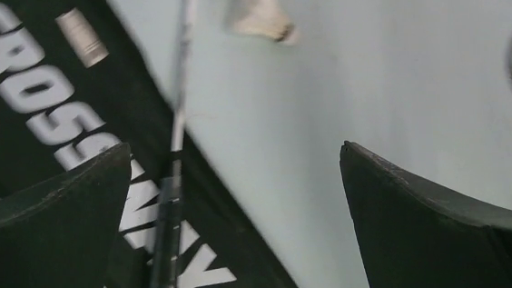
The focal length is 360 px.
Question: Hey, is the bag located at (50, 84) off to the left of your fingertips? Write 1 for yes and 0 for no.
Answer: 1

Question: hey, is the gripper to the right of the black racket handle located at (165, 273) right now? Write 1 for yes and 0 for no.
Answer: 1

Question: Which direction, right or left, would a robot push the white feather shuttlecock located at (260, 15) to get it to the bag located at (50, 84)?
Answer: Left.

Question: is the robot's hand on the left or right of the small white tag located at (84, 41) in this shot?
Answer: Right.

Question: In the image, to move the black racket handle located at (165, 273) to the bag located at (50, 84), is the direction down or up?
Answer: Up.

